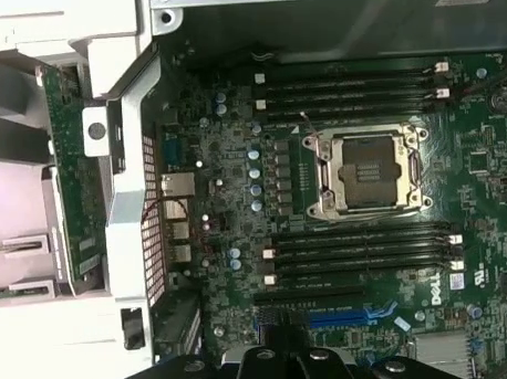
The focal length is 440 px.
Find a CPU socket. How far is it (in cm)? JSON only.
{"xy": [369, 165], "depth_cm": 35.2}
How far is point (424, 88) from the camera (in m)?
0.349
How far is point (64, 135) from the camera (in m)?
0.299
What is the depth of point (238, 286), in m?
0.355
